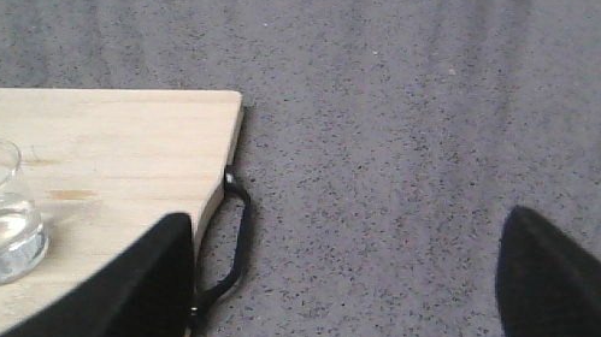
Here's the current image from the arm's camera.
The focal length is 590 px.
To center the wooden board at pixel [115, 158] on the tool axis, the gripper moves 15.5 cm to the left and 10.7 cm down.
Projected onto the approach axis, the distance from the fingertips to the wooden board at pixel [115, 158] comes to 25.2 cm.
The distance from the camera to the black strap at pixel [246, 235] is 34.7 cm.
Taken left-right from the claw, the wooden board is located 15.5 cm to the left.
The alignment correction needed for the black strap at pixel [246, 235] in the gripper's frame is 6.2 cm to the left and 13.1 cm down.
